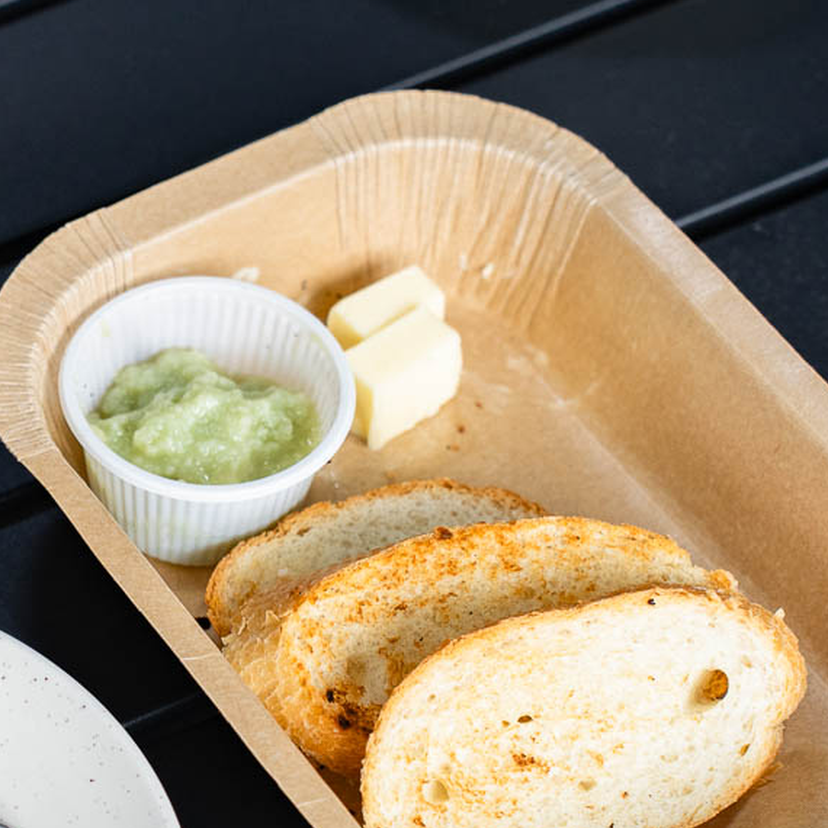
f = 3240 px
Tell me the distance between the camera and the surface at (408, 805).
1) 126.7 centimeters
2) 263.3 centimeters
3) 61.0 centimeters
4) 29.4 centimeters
3) 61.0 centimeters
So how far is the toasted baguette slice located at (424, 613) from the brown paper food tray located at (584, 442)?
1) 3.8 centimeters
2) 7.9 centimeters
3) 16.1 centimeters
2) 7.9 centimeters
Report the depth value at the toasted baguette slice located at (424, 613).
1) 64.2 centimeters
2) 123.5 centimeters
1) 64.2 centimeters
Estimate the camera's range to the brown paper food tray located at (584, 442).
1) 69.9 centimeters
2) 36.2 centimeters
1) 69.9 centimeters
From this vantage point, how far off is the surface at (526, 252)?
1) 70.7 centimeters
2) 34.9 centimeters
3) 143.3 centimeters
1) 70.7 centimeters
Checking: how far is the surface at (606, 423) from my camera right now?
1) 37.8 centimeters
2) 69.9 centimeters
2) 69.9 centimeters
